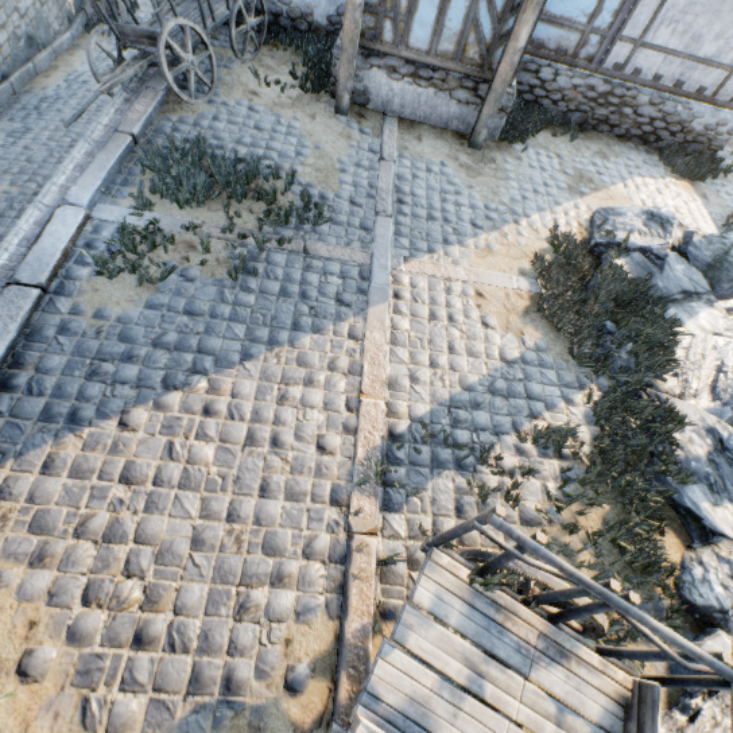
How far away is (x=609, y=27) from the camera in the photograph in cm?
768

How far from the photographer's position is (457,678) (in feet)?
10.2

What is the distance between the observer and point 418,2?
659 cm

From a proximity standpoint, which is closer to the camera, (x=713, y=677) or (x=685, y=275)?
(x=713, y=677)

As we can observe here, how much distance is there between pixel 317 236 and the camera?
6.17 metres

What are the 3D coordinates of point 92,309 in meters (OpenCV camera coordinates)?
(-3.17, -0.68, 5.00)

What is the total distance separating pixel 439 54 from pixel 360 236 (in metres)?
3.85

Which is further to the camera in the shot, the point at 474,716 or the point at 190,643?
the point at 190,643

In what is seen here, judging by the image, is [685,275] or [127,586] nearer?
[127,586]

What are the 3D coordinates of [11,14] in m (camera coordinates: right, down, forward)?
(-8.61, -8.57, 10.07)

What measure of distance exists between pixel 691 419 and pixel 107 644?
21.7 ft

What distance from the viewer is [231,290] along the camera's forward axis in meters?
5.45

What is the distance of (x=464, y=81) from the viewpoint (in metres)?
7.45

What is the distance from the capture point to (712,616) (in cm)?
431

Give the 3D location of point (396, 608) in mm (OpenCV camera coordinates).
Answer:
(276, 2169, 4030)

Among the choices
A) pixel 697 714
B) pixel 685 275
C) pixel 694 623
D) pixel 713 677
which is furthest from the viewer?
pixel 685 275

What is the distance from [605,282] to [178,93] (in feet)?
24.0

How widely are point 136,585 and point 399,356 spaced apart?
346 cm

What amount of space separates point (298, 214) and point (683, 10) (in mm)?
7978

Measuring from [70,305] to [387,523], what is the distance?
4.31 meters

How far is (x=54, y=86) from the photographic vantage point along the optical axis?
10787 mm

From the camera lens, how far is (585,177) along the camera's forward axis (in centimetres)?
815

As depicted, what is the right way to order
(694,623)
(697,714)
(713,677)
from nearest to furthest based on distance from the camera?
(713,677) → (697,714) → (694,623)
